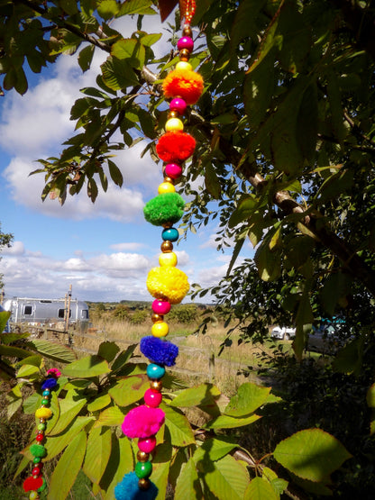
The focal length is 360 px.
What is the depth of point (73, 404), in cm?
39.6
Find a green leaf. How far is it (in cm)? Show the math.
Location: (311, 454)
Edge pixels: (273, 452), (350, 457)
Apparent size = sqrt((350 - 273)^2 + (457 - 452)^2) = 77 px
True size ≈ 6.7 cm
Depth = focal length * true size / apparent size = 360 * 6.7 / 77 = 31.3 cm
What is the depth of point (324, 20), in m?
0.260
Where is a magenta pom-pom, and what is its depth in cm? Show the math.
Location: (142, 422)
Edge pixels: (122, 429), (164, 414)
Apparent size = sqrt((164 - 122)^2 + (429 - 414)^2) = 45 px
True size ≈ 3.4 cm
Depth = focal length * true size / apparent size = 360 * 3.4 / 45 = 27.2 cm
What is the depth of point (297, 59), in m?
0.259
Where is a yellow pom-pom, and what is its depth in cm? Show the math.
Location: (168, 284)
Edge pixels: (147, 277), (187, 291)
Apparent size = sqrt((187 - 147)^2 + (291 - 277)^2) = 42 px
True size ≈ 3.6 cm
Depth = focal length * true size / apparent size = 360 * 3.6 / 42 = 30.9 cm
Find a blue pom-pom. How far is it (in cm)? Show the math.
Location: (133, 489)
Edge pixels: (115, 486), (157, 493)
Apparent size = sqrt((157 - 115)^2 + (493 - 486)^2) = 43 px
True size ≈ 3.3 cm
Depth = focal length * true size / apparent size = 360 * 3.3 / 43 = 27.6 cm
